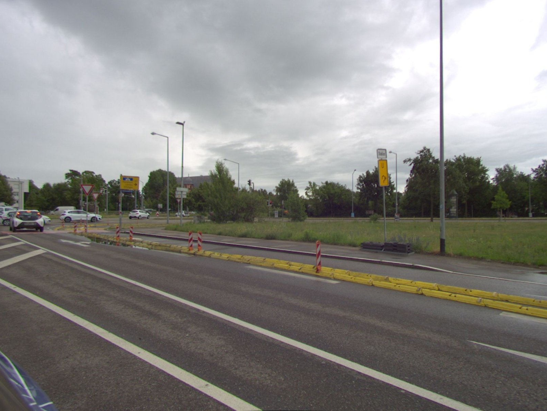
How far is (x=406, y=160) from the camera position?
49.5 m

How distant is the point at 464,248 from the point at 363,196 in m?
64.0

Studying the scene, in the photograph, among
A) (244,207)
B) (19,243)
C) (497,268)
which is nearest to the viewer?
(497,268)

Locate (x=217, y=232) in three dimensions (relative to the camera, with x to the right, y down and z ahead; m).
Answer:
(-3.27, 1.53, 20.38)

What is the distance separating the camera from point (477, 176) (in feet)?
227

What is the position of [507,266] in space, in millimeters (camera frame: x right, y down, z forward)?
(6374, 1606, 9008)

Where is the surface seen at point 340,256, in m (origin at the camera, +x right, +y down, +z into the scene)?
(2.17, 1.60, 10.91)

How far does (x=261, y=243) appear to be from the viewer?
15285mm

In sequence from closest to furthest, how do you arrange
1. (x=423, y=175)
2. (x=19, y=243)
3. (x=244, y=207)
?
1. (x=19, y=243)
2. (x=244, y=207)
3. (x=423, y=175)

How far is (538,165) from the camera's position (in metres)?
74.5

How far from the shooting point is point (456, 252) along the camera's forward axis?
35.4ft

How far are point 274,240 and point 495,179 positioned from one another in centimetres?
7609

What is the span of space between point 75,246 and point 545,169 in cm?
9087

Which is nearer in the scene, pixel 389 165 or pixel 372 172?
pixel 389 165

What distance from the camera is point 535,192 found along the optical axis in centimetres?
7461

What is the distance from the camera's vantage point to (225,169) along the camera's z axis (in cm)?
3449

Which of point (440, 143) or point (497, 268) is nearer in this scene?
point (497, 268)

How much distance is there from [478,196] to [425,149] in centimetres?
3317

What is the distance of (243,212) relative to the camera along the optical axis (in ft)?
117

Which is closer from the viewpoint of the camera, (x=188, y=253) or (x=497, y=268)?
(x=497, y=268)

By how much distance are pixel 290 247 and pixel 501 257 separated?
7.27 meters

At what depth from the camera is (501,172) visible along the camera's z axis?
72.4 m

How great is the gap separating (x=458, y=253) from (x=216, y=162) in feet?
87.8
